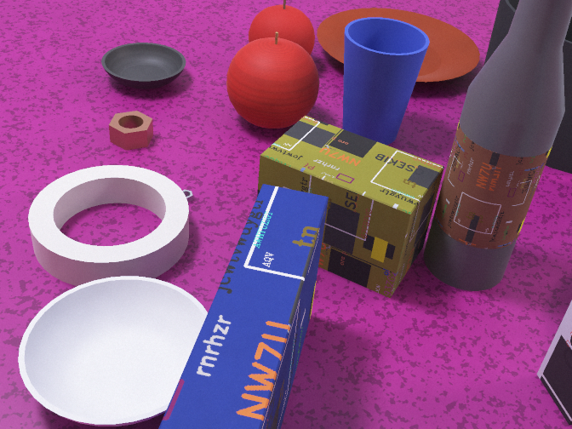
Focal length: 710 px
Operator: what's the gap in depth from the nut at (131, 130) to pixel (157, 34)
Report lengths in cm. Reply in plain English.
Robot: Just about 17.9 centimetres.
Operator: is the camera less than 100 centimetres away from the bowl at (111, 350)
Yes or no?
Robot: Yes.
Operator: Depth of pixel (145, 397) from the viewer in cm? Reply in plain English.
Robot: I'd say 40.5 centimetres.
